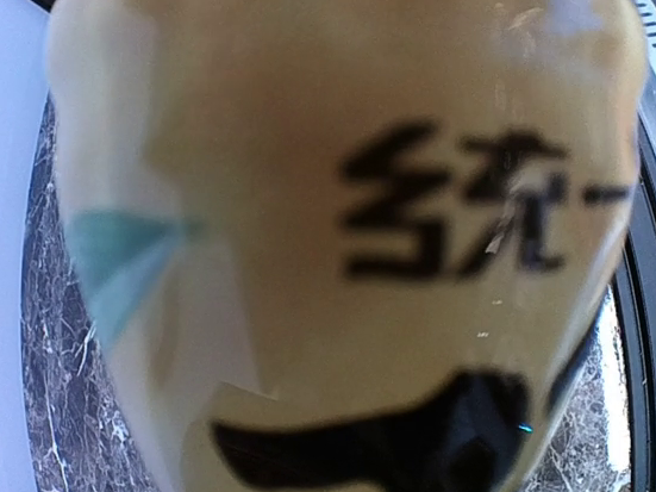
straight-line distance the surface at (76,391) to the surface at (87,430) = 5 cm.
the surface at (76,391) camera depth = 40 cm.
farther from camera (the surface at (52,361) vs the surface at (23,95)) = The surface at (23,95).
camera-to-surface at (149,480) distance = 34 cm.
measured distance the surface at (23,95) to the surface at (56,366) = 48 cm.
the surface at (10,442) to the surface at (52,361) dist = 19 cm.
